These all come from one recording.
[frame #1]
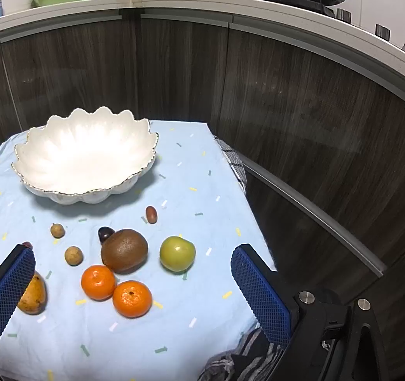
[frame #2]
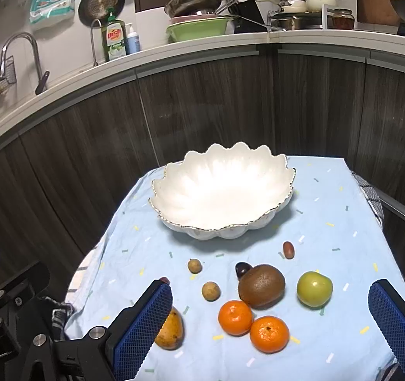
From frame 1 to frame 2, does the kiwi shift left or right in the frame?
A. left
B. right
B.
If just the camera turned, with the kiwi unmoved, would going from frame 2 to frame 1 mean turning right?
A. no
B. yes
B.
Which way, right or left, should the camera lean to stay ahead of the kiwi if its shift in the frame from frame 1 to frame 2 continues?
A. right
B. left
A.
